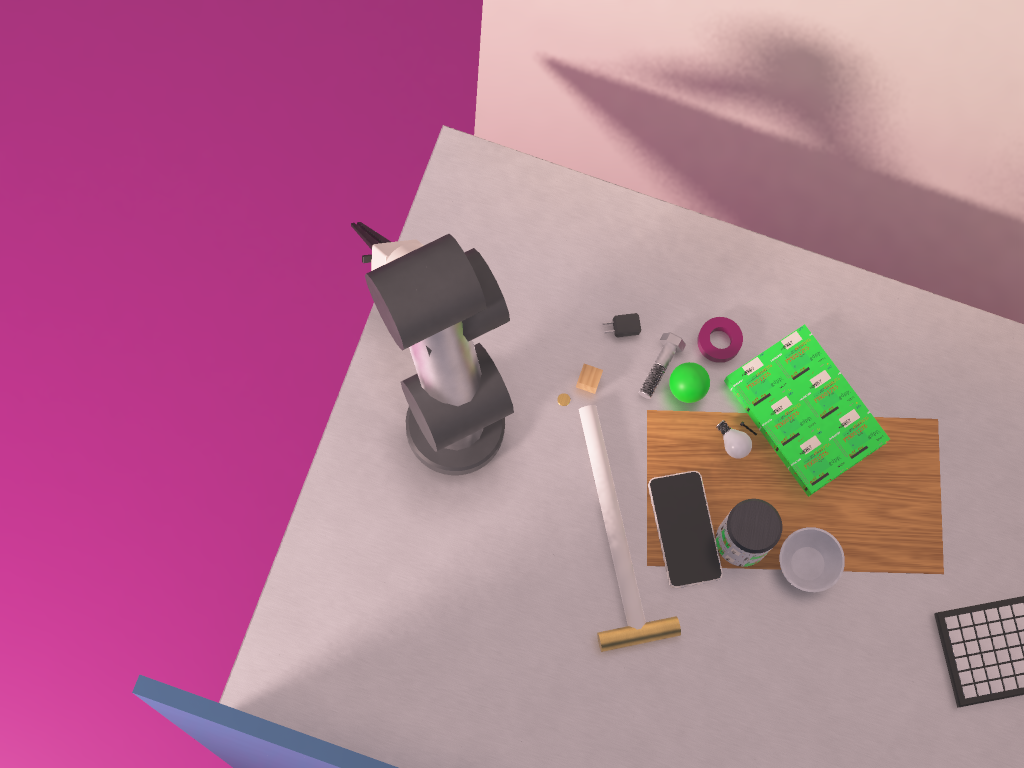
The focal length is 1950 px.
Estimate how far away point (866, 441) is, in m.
2.706
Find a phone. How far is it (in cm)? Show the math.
Location: (685, 529)
Endpoints: (673, 474), (697, 584)
Span in the image = √((697 - 673)² + (584 - 474)²) = 113 px
True span ≈ 15.4 cm
Depth = focal length · true span / span in the image = 1950 · 15.4 / 113 = 265.8 cm
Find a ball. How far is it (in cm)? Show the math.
Location: (689, 382)
Endpoints: (669, 382), (709, 382)
Span in the image = 709 - 669 = 40 px
True span ≈ 5.5 cm
Depth = focal length · true span / span in the image = 1950 · 5.5 / 40 = 268.1 cm
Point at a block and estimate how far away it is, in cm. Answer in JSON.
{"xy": [589, 378], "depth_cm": 270.8}
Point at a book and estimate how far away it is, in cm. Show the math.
Location: (806, 410)
Endpoints: (764, 351), (849, 468)
Span in the image = √((849 - 764)² + (468 - 351)²) = 145 px
True span ≈ 20.1 cm
Depth = focal length · true span / span in the image = 1950 · 20.1 / 145 = 270.3 cm
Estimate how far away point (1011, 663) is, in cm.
264.5
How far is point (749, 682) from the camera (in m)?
2.637
